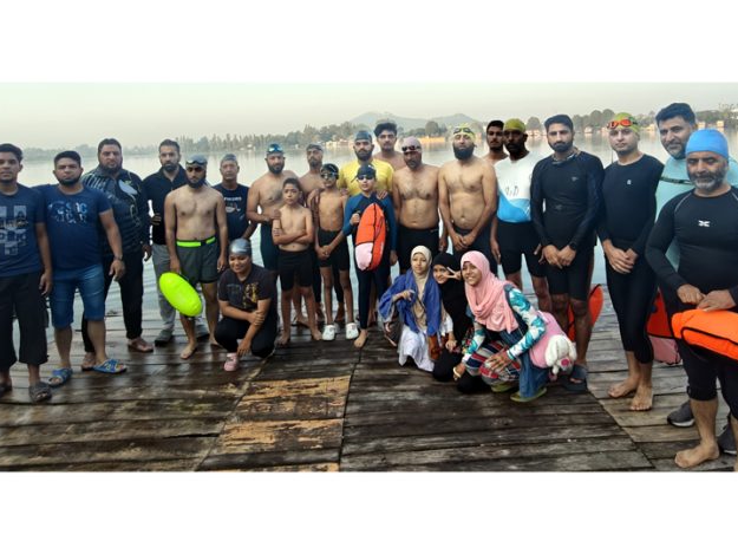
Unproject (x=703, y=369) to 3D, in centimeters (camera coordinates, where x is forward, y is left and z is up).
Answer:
(281, -192, -53)

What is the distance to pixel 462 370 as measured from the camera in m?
3.89

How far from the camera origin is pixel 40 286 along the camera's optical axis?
4.14m

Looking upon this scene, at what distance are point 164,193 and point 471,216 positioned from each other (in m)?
3.13

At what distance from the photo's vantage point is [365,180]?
4671 mm

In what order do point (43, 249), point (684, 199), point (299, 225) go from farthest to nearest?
point (299, 225)
point (43, 249)
point (684, 199)

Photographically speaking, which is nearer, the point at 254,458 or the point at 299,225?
the point at 254,458

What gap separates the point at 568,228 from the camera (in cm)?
379

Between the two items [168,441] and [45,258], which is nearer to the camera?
[168,441]

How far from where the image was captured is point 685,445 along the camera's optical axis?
117 inches

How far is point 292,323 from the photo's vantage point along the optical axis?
5.83 m

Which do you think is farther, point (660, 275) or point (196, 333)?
point (196, 333)

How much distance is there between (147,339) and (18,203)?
2223mm

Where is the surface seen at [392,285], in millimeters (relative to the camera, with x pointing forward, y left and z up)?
(4433, -212, -74)

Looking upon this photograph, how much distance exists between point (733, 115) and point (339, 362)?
12.2ft

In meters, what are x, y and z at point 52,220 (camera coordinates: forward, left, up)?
(4.17, 2.61, 0.47)

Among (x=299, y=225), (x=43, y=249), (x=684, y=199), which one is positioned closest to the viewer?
(x=684, y=199)

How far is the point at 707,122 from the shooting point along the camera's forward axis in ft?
10.2

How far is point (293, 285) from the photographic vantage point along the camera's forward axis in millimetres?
5129

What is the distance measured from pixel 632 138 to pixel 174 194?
398 centimetres

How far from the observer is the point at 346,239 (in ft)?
16.9

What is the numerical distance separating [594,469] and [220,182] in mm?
4371

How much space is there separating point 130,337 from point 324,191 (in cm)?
253
